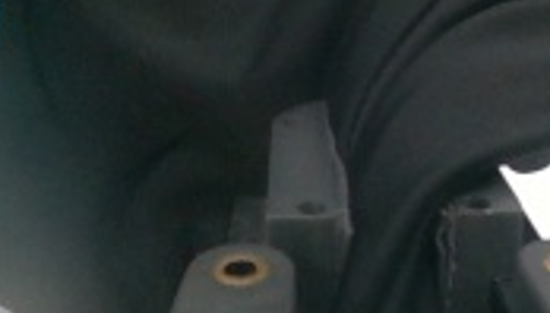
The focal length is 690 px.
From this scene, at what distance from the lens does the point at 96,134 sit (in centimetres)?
16.3

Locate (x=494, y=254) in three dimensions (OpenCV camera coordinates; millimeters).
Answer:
(26, 11, 80)

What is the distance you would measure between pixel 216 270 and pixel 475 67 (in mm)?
44

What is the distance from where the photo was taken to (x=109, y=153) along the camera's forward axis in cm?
16.3

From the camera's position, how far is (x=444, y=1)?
94 mm

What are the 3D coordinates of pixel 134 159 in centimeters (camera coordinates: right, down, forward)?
(-3.2, 0.1, 16.0)

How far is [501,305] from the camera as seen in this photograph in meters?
0.08

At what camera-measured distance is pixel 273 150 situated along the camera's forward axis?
9.9cm

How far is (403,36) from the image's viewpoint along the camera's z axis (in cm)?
9.9

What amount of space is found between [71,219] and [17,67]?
0.04 m

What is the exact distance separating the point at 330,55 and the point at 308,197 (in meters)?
0.04

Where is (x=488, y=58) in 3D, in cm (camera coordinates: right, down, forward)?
(2.9, -1.3, 9.0)

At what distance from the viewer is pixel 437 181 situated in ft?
0.28

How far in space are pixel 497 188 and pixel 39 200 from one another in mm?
119

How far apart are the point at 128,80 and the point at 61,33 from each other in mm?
24

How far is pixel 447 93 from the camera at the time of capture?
9.1cm

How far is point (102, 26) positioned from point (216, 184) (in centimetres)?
4.9

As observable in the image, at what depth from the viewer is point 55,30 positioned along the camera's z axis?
16.7cm
